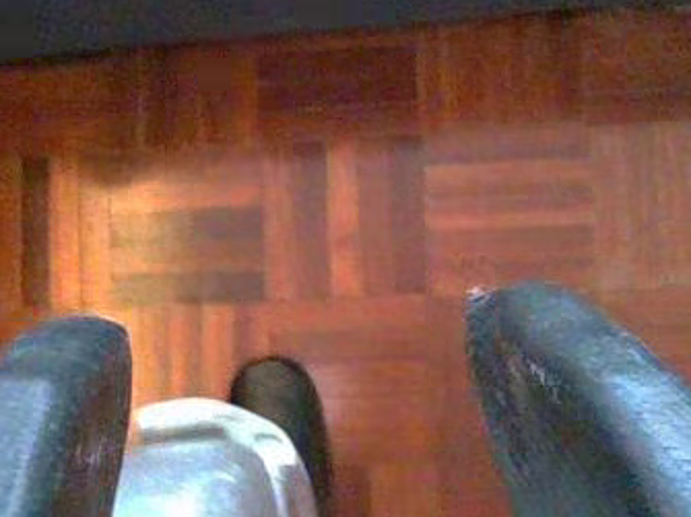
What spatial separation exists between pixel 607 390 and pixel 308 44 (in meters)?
0.654

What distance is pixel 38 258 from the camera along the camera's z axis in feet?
2.219

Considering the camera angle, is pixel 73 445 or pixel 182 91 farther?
pixel 182 91

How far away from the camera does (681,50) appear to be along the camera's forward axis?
683 mm

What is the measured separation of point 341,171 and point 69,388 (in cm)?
61.5

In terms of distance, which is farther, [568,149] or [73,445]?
[568,149]

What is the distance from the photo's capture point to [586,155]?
679 mm

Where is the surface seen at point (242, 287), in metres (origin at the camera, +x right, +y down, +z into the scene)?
(-0.084, 0.023, 0.673)

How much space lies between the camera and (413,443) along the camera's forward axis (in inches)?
25.79

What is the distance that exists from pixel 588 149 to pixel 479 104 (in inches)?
3.72

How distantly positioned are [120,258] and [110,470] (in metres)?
0.611

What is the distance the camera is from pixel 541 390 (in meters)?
0.079

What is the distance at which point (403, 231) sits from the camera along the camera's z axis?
2.221ft

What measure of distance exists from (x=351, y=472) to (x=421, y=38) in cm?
35.8

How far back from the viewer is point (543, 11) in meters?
0.685

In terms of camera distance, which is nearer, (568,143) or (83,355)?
(83,355)

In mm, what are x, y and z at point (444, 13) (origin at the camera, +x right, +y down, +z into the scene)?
(79, -197, 672)

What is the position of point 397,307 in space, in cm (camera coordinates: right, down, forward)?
(4.2, 3.9, 66.9)

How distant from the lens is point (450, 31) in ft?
2.269

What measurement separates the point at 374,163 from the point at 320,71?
90 mm

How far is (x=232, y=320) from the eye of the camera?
2.196 ft
